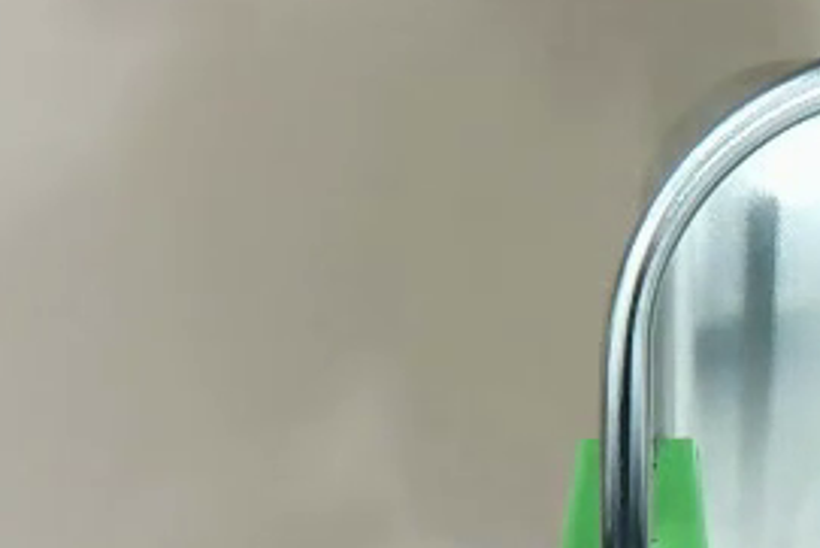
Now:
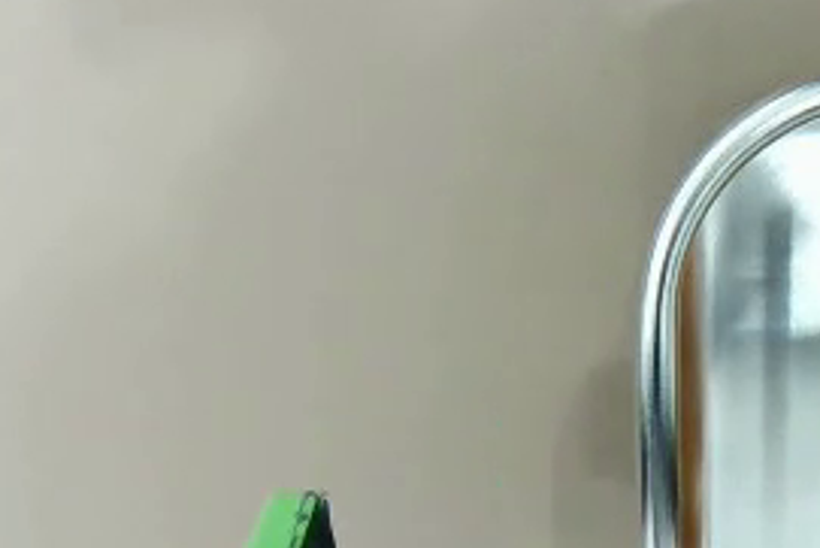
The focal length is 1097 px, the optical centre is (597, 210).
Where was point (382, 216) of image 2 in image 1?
out of view
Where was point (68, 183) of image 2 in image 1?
out of view
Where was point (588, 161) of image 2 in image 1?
out of view
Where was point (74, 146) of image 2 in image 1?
out of view
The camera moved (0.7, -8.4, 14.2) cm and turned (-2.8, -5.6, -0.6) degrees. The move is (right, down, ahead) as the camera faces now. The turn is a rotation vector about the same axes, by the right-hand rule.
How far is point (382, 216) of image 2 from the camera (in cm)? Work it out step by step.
Match in image 1: out of view, so can't triangulate
Estimated depth ≈ 17.9 cm
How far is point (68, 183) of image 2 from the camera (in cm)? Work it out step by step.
Match in image 1: out of view, so can't triangulate
Estimated depth ≈ 17.7 cm
